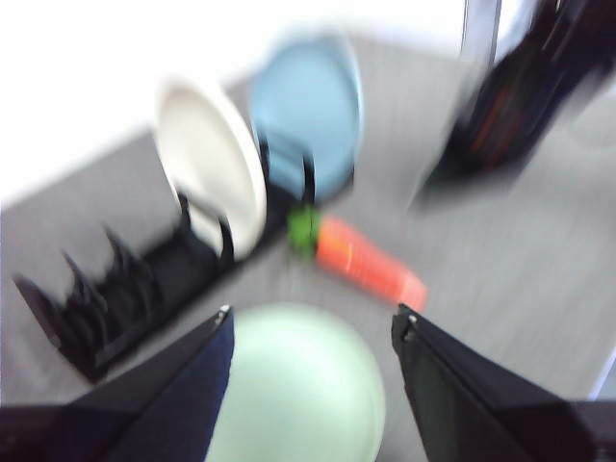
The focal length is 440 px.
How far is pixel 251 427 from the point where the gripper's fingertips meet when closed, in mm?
309

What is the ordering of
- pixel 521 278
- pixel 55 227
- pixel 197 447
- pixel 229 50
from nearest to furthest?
pixel 197 447, pixel 521 278, pixel 55 227, pixel 229 50

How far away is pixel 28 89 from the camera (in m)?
0.657

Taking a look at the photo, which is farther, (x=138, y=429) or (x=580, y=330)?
(x=580, y=330)

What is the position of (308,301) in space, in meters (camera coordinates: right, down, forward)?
(-0.008, 0.079, 0.490)

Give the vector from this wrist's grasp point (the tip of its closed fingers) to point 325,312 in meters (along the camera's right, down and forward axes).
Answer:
(0.011, 0.061, 0.343)

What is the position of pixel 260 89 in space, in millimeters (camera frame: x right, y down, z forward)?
(-77, -198, 611)

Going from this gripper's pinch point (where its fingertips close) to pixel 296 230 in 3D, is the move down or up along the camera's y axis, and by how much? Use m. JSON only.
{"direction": "up", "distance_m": 0.028}

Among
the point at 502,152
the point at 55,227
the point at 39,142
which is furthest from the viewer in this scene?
the point at 39,142

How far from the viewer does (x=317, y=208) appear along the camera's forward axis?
0.590m

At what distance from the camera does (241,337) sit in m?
0.460

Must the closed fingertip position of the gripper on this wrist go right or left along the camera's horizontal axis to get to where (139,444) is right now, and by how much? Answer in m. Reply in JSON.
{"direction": "left", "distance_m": 0.030}

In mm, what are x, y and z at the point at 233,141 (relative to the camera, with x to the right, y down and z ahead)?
(-89, -98, 478)

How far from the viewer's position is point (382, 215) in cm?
56.7

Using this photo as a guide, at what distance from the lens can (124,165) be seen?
0.739 metres

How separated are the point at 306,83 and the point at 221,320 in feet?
1.725

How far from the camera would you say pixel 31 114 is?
677mm

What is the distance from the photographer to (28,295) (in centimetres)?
45.3

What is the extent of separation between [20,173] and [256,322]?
1.662 feet

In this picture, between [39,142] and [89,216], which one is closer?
[89,216]

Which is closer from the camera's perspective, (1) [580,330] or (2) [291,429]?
(2) [291,429]

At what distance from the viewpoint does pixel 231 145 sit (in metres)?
0.486

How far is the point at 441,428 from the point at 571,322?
1.314ft

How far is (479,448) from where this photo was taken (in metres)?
0.081

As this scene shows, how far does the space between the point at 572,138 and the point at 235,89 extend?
580 mm

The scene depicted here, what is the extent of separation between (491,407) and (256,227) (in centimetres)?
42.0

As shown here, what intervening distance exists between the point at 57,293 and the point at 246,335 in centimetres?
27.0
